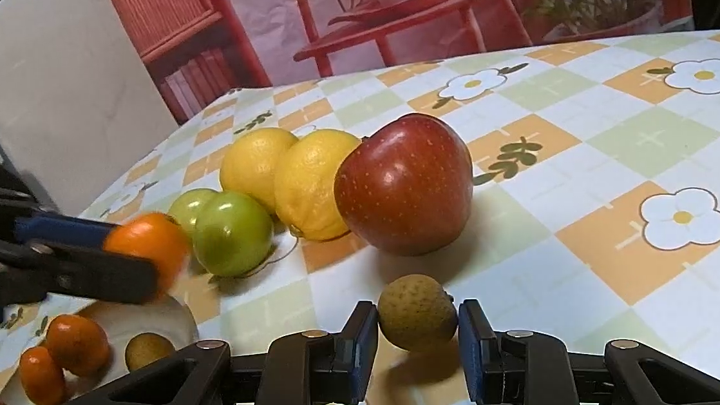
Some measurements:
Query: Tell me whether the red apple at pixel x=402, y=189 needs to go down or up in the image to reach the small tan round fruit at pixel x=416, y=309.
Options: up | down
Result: down
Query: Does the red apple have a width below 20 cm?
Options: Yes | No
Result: Yes
